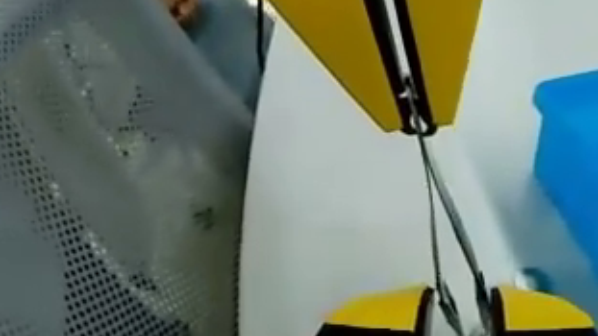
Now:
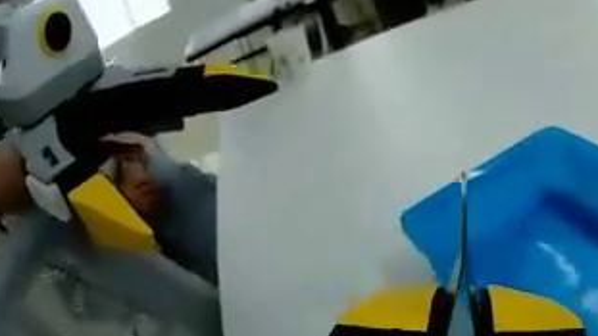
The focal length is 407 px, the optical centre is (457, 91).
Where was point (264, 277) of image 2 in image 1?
[316, 114]
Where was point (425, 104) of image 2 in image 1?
out of view
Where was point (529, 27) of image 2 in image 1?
out of view
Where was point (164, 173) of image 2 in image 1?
out of view
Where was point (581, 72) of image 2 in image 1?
out of view
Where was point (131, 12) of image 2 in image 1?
out of view
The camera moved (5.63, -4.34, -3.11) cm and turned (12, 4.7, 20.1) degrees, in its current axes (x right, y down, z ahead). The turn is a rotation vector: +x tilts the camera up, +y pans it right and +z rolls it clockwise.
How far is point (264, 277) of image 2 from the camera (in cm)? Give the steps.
Match in image 1: (316, 114)
Lens distortion: too large to triangulate
Depth ≈ 26.0 cm
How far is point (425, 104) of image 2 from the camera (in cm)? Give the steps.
Match in image 1: out of view, so can't triangulate
Depth ≈ 46.3 cm
